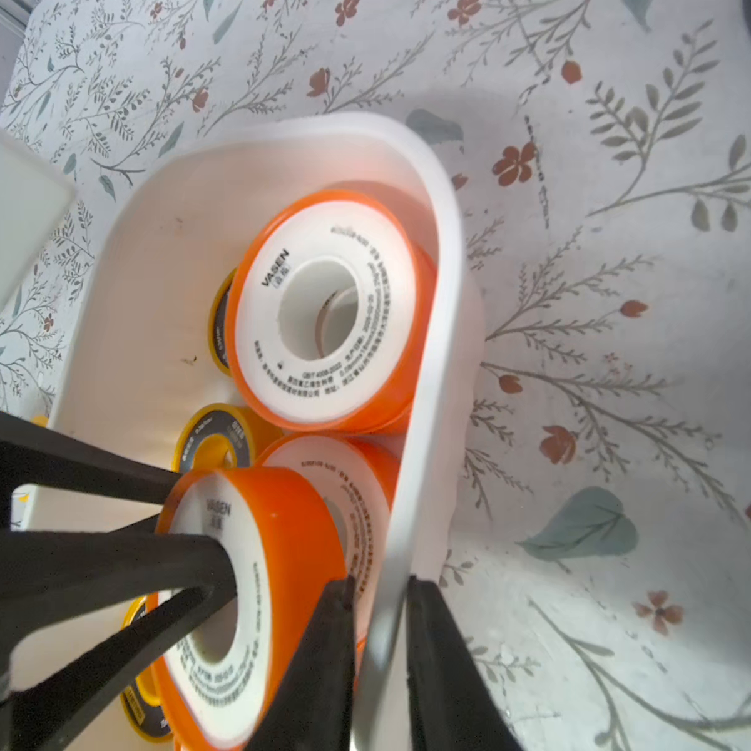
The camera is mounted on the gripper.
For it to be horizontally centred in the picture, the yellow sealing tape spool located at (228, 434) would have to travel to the right.
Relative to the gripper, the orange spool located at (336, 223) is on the left.
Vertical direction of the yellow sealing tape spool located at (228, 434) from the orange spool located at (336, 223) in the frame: down
